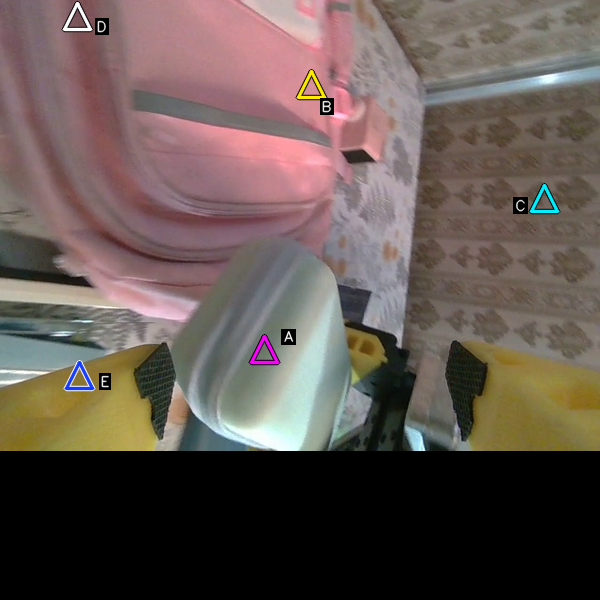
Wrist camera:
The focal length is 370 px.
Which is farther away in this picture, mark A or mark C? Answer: Mark C
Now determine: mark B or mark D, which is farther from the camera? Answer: Mark B
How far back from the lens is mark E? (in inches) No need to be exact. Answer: Approx. 3 inches
